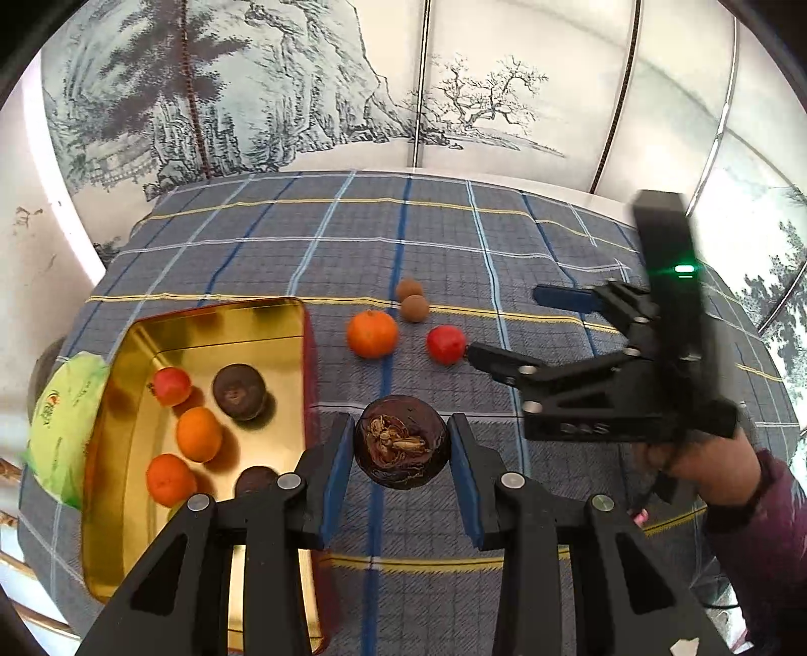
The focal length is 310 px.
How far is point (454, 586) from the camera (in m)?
0.149
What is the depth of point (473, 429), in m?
0.220
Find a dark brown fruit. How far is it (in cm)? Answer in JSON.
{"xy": [239, 388], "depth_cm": 19.9}
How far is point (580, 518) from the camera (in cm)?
6.2
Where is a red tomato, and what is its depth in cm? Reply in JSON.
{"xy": [447, 342], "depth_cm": 23.9}
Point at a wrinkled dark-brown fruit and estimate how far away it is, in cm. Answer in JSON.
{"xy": [402, 447], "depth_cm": 10.3}
